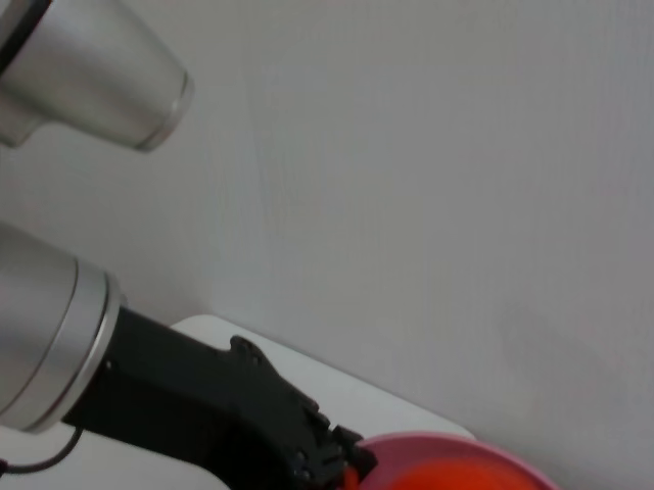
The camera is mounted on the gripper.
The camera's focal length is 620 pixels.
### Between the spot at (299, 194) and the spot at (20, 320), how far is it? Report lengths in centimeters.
35.7 cm

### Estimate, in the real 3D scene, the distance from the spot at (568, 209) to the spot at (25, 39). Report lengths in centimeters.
33.4 cm

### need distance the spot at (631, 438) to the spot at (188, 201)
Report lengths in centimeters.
49.8 cm

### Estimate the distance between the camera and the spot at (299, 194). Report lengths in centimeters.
58.6 cm

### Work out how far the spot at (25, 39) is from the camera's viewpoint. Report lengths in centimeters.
22.6 cm

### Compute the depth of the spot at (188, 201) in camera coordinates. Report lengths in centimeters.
70.9 cm

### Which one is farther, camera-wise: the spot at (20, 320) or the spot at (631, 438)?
the spot at (631, 438)

